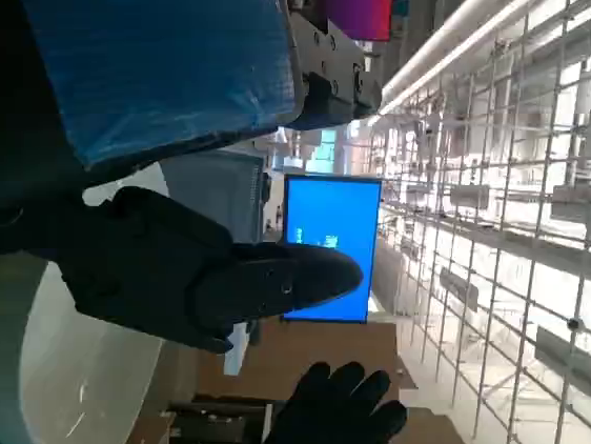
Operator: which one closer to camera, the spot at pixel column 77, row 344 or the spot at pixel column 4, row 356?
(A) the spot at pixel column 4, row 356
(B) the spot at pixel column 77, row 344
Robot: A
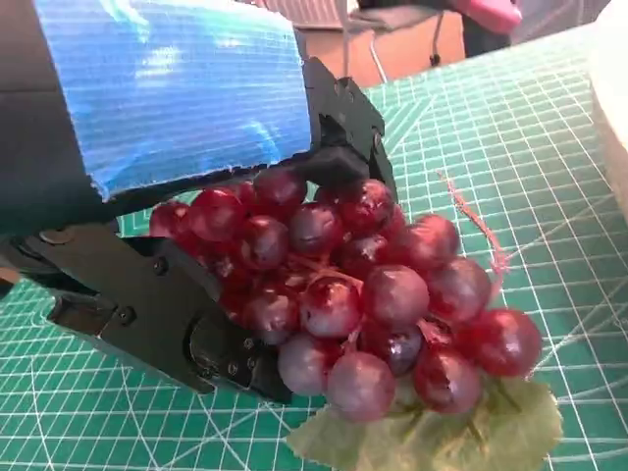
Operator: which one closer to camera, the spot at pixel column 203, row 442 or the spot at pixel column 500, row 386?
(A) the spot at pixel column 500, row 386
(B) the spot at pixel column 203, row 442
Robot: A
